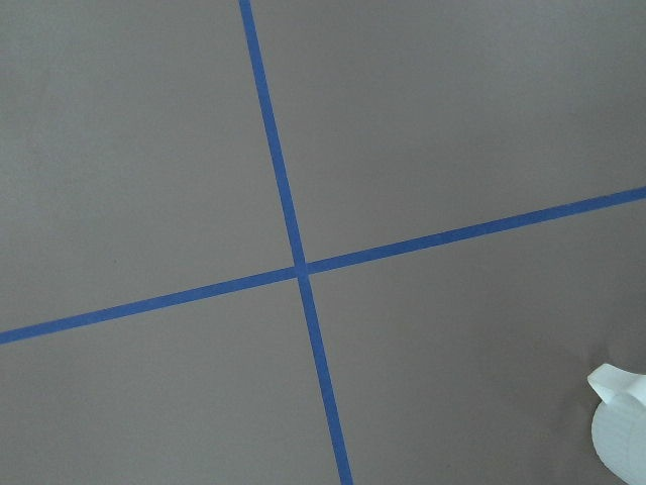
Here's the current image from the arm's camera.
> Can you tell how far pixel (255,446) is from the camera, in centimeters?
Close to 39.1 centimeters.
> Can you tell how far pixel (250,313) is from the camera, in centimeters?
Close to 40.2 centimeters.
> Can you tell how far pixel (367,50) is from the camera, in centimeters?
Close to 41.9 centimeters.
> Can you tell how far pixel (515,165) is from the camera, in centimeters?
Close to 40.3 centimeters.
